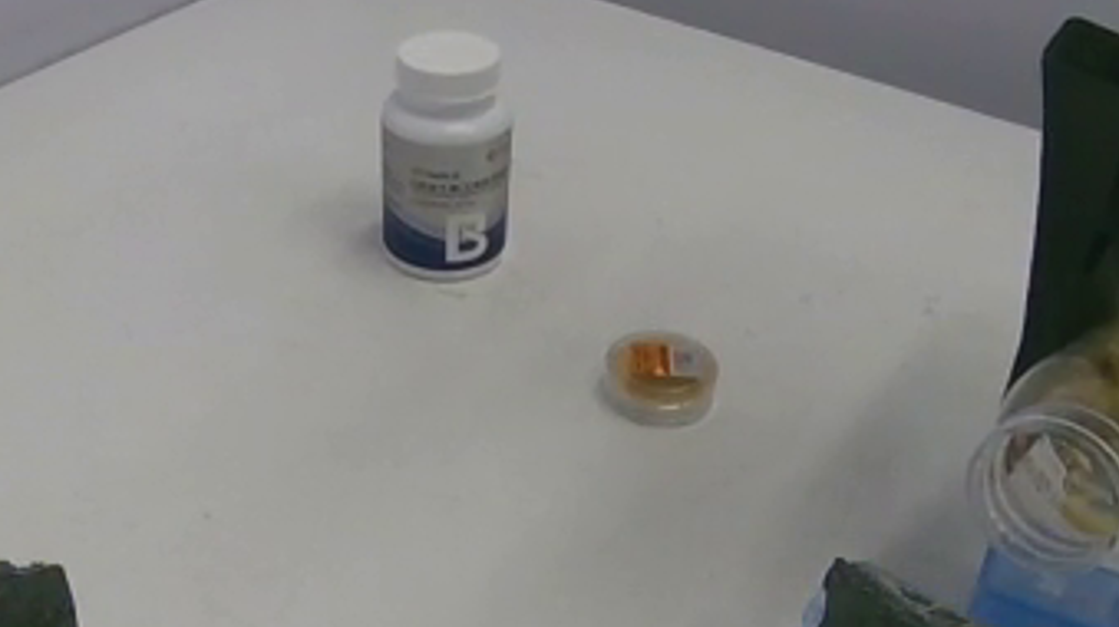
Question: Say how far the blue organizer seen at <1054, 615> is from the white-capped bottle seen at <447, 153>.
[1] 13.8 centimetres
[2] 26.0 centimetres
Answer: [2] 26.0 centimetres

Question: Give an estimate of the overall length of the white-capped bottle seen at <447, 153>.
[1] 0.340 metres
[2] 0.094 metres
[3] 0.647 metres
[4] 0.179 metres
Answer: [2] 0.094 metres

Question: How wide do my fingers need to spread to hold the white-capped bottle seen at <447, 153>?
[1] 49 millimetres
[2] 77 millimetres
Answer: [1] 49 millimetres

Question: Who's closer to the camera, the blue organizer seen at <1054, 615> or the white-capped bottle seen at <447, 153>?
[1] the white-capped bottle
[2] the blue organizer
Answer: [2] the blue organizer

